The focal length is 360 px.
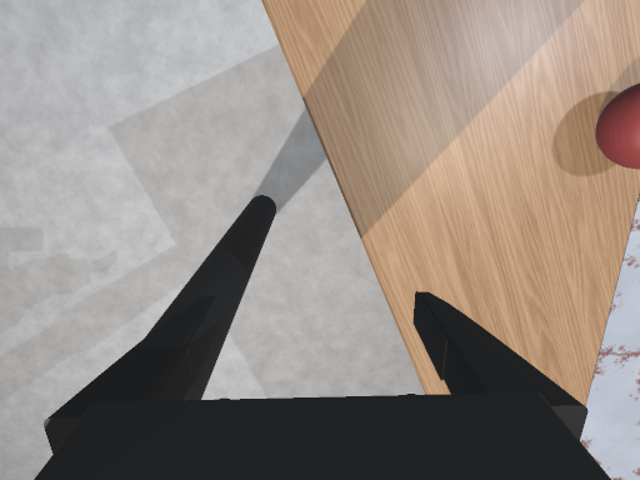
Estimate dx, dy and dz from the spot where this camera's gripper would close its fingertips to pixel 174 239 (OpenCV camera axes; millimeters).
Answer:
(-475, -27, 1058)

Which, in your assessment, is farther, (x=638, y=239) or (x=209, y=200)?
(x=209, y=200)

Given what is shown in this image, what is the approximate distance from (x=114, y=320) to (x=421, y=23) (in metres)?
1.373

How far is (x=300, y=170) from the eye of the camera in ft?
3.686

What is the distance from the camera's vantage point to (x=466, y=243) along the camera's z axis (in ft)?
0.956

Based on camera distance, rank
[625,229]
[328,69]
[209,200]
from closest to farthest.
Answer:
[328,69]
[625,229]
[209,200]

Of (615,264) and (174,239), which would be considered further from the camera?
(174,239)

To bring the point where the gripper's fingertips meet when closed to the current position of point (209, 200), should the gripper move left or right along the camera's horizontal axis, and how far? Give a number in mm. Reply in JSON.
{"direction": "left", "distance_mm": 349}

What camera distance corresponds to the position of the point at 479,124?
263 mm

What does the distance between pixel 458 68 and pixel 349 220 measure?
3.044ft

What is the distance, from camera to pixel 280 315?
128.3cm

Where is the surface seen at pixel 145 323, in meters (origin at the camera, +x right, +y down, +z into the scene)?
(-0.617, 0.294, 1.283)

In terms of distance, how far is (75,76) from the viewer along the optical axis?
1030 mm

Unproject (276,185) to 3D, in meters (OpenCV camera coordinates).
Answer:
(-0.135, -0.170, 1.137)

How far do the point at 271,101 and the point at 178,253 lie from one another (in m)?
0.573

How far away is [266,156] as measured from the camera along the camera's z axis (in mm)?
1109

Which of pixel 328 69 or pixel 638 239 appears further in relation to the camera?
pixel 638 239

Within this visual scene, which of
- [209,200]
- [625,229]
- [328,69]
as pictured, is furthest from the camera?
[209,200]

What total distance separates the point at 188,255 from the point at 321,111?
105.4 cm

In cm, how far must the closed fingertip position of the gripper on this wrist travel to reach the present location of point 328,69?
18.6

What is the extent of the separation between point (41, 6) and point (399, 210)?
4.016ft

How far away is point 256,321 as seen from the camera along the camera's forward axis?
1289 millimetres

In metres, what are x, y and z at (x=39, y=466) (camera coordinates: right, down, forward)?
(-1.149, 0.929, 1.485)

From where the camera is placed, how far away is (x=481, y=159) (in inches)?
10.65

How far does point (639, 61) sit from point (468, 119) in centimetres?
12.1

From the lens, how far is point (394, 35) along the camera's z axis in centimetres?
24.4
